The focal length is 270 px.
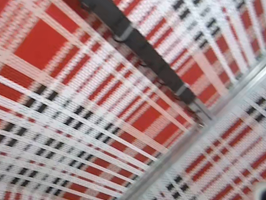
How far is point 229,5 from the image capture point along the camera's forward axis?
0.62 m

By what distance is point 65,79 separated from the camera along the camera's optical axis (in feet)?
1.70

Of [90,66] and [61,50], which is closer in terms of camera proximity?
[61,50]

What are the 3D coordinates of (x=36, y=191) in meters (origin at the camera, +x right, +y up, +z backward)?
(-0.256, -0.227, -0.680)

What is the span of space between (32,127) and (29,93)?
0.285 ft

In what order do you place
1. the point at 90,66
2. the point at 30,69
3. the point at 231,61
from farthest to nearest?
the point at 231,61, the point at 90,66, the point at 30,69

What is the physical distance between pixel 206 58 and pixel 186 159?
31.4 cm

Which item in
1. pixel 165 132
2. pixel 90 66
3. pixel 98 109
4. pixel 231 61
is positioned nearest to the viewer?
pixel 90 66

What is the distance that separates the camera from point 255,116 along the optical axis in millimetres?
816

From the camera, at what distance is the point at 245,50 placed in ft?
2.50

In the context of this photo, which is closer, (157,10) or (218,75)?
(157,10)

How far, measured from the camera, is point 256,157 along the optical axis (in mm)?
777

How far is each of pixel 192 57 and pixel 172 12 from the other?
145 millimetres

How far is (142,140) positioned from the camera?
780 millimetres

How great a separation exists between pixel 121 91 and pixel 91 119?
0.301 ft

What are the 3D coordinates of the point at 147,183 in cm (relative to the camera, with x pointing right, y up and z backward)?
(4.2, -25.4, -88.8)

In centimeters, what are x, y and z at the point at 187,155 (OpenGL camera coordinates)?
(16.1, -16.2, -87.3)

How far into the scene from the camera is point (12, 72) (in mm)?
451

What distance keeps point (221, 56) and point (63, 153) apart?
1.460 ft

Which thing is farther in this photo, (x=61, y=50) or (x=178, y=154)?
(x=178, y=154)

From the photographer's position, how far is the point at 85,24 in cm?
46.8

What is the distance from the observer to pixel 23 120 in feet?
1.73

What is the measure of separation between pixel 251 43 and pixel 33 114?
0.56 meters
